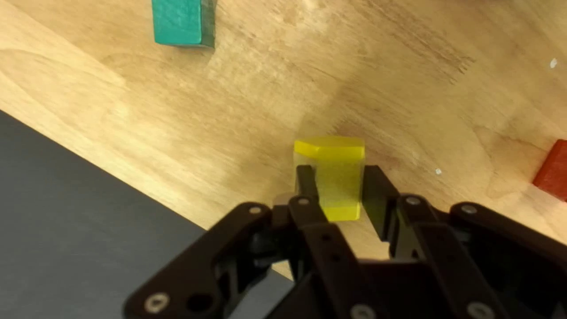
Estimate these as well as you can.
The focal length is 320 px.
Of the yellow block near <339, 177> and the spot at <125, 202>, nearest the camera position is the yellow block near <339, 177>.
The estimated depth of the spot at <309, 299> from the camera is 8.2 cm.
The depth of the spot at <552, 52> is 22.9 cm.
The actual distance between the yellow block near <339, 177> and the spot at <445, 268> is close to 8.7 cm.
